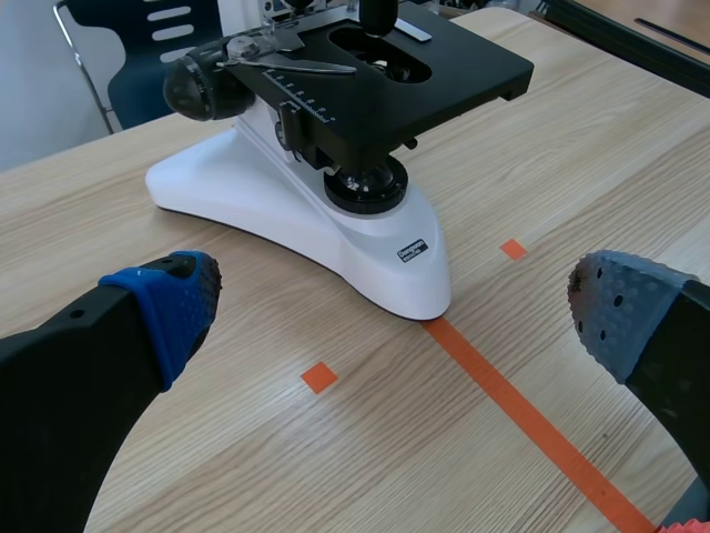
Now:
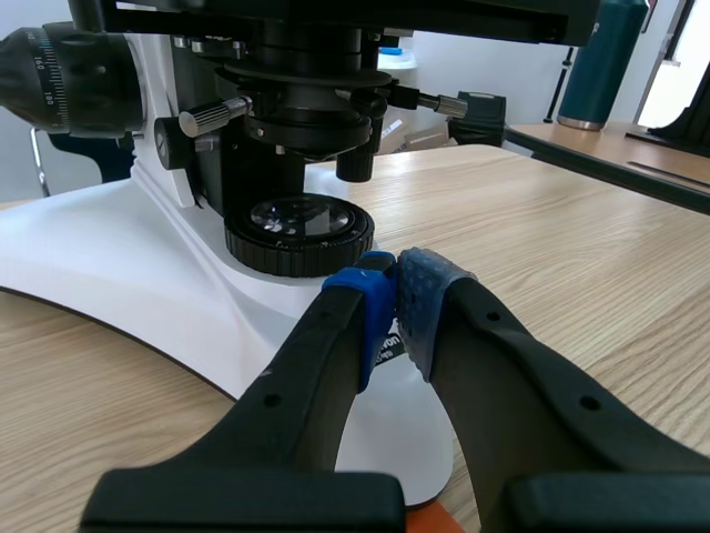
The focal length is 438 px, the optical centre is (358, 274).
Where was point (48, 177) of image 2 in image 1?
[82, 57]
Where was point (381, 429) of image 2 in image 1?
[414, 287]
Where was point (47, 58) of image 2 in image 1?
[204, 84]
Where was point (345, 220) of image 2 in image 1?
[391, 176]
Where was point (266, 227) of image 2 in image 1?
[349, 186]
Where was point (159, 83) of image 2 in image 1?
hidden
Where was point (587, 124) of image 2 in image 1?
out of view
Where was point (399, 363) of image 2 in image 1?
[423, 255]
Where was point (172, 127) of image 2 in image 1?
[288, 128]
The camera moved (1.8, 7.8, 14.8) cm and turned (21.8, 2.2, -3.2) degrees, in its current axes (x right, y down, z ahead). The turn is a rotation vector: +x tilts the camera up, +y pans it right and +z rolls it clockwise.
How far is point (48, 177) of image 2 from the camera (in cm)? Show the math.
Match in image 1: (82, 57)
Lens distortion: small
With the camera's turn undone = (82, 57) rotated by (-21.8, -2.2, 3.2) degrees = (97, 223)
Parallax in x = 97 - 48 = 49 px
Pixels from centre = 97 - 358 = -261 px
Depth = (focal length * move right - pixels from centre * move ahead) / parallax = (438 * 1.8 - (-261) * 14.8) / 49 = (788.4 - (-3862.8)) / 49 = 4651.2 / 49 = 94.9 cm
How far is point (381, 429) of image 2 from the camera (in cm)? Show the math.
Match in image 1: (414, 287)
Lens distortion: small
With the camera's turn undone = (414, 287) rotated by (-21.8, -2.2, 3.2) degrees = (395, 467)
Parallax in y = 467 - 429 = 38 px
Pixels from centre = 467 - 274 = 193 px
Depth = (focal length * move down - pixels from centre * move ahead) / parallax = (438 * 7.8 - 193 * 14.8) / 38 = (3416.4 - 2856.4) / 38 = 560 / 38 = 14.7 cm
